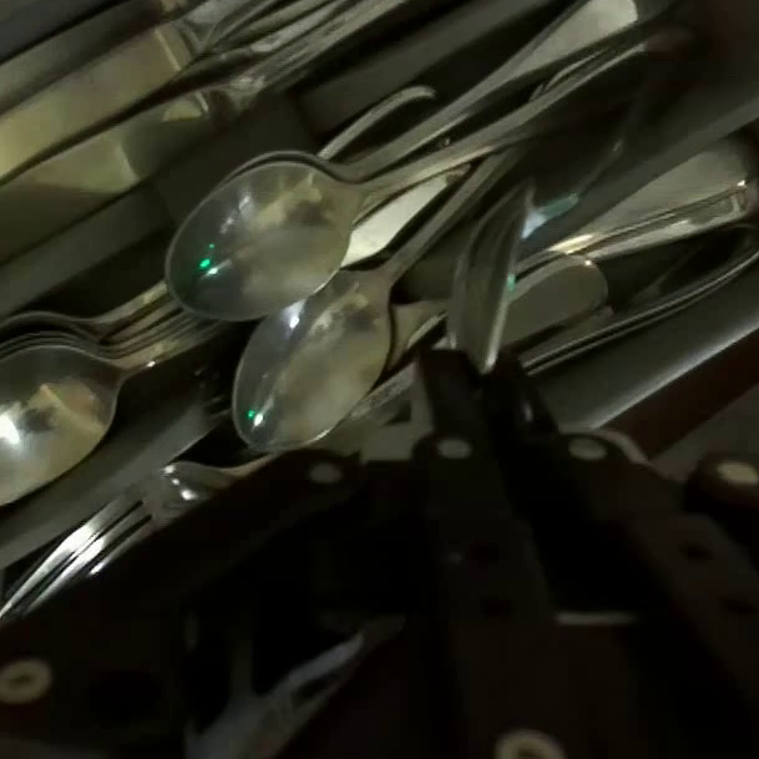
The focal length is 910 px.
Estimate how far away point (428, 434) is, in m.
0.134
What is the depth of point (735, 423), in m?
0.263
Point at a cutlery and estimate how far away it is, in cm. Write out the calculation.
Location: (109, 162)
Edge pixels: (147, 33), (208, 137)
Apparent size = sqrt((208 - 147)^2 + (137 - 33)^2) = 121 px
Real size ≈ 3.4 cm
Distance = focal length * real size / apparent size = 910 * 3.4 / 121 = 25.6 cm
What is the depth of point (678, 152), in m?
0.275
